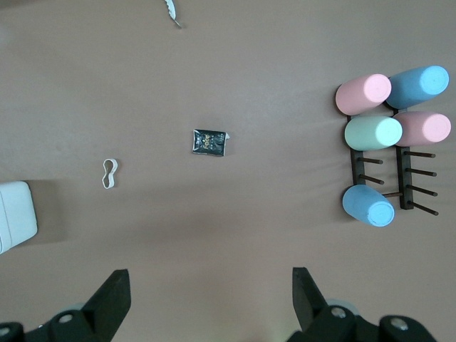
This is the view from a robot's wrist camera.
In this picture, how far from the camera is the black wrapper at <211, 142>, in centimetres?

Around 64.4 cm.

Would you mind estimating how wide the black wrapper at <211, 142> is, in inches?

Somewhere near 3.0 in.

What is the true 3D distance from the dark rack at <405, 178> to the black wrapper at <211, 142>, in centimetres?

About 46.8 cm apart.

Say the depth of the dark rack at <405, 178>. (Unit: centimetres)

I'd say 65.1 cm.

